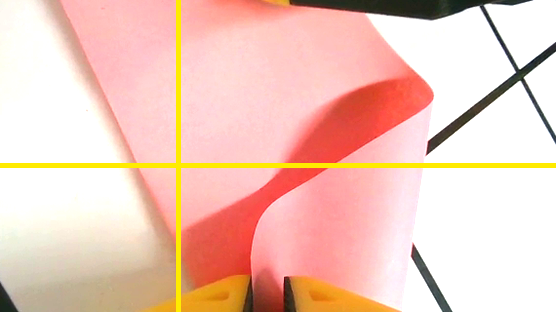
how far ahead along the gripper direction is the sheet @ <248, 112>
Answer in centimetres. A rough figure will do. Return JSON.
{"estimate_cm": 3}
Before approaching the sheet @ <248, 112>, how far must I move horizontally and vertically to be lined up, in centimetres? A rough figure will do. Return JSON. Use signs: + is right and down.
{"right_cm": -1, "down_cm": -3}
